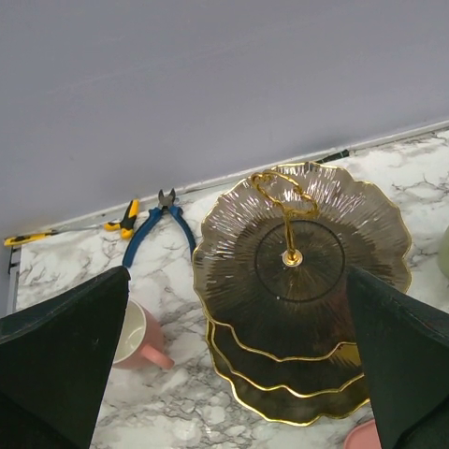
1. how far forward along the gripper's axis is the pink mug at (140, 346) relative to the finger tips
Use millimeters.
Looks like 87 mm.
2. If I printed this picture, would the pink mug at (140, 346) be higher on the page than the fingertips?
No.
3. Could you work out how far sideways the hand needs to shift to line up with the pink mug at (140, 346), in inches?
Estimate: 4.9 in left.
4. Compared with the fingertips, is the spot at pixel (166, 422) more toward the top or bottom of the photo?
The spot at pixel (166, 422) is closer to the bottom edge than the fingertips.
